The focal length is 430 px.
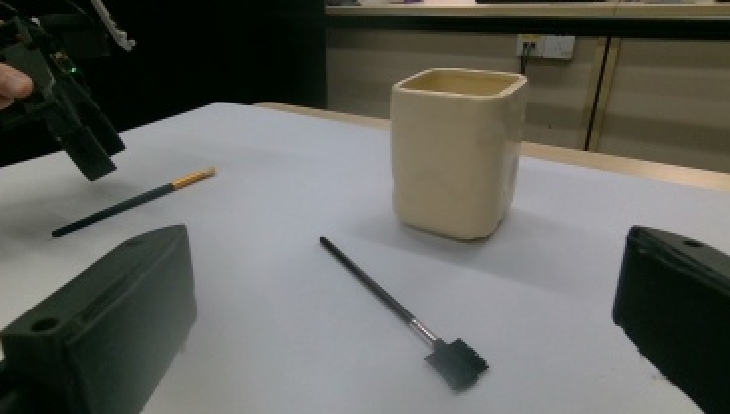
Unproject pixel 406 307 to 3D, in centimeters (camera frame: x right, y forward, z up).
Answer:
(2.6, 26.6, -6.2)

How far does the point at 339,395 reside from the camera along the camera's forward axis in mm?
211

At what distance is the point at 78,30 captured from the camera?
13.84 inches

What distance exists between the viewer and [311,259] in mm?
313

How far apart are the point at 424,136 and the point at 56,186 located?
39.6 cm

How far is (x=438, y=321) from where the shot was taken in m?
0.252

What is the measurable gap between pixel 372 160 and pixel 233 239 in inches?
7.54

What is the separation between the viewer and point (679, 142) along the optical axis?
1302 millimetres

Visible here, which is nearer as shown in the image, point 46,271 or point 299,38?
point 46,271

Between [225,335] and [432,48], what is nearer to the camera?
[225,335]

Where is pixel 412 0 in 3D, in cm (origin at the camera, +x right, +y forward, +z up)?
(19.9, 180.1, 85.9)

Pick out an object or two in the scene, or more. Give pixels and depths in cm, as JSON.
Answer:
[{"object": "cream cup", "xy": [454, 152], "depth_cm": 28.7}]

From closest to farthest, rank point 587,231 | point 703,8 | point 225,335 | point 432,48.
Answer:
1. point 225,335
2. point 587,231
3. point 703,8
4. point 432,48

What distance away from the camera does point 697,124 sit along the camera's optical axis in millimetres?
1260

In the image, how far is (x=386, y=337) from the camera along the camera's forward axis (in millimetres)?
243

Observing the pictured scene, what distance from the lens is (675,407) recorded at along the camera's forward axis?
0.646ft

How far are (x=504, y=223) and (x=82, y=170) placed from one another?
1.121 ft

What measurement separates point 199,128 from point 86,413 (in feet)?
1.961
